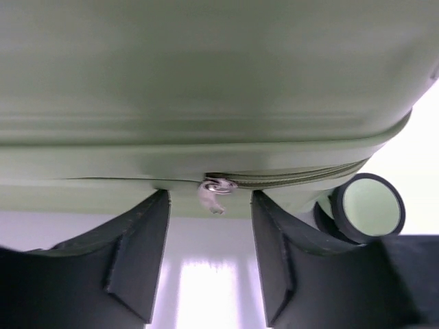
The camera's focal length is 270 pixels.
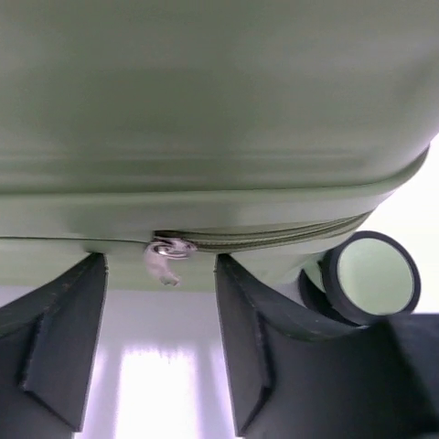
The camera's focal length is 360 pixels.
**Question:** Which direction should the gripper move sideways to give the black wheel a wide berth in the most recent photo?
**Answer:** left

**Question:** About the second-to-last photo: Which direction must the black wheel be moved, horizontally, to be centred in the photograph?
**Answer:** left

